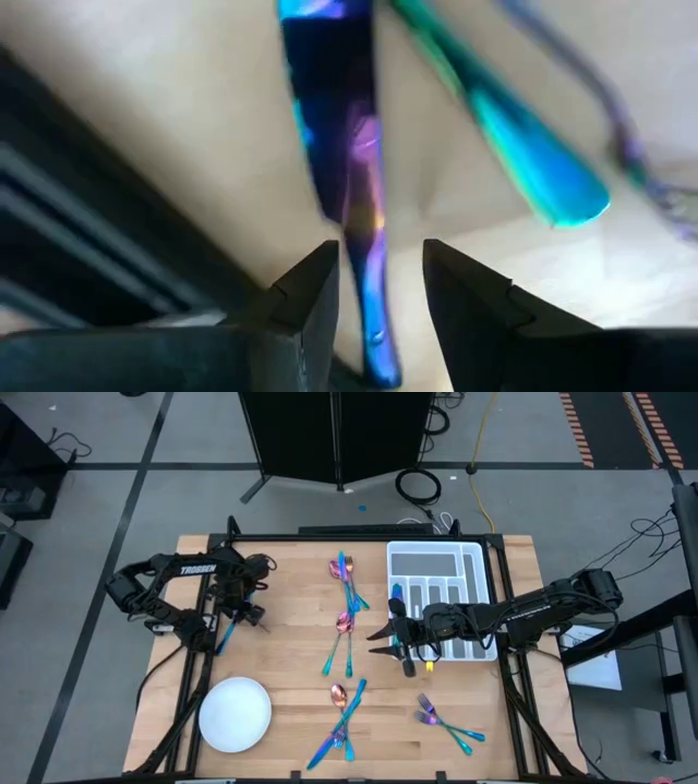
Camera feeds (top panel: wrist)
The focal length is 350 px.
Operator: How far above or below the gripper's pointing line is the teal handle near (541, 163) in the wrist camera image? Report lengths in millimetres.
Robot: Up by 31 mm.
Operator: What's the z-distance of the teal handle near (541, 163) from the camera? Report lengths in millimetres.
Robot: 97 mm.
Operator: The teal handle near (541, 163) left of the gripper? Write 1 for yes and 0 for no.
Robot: 0
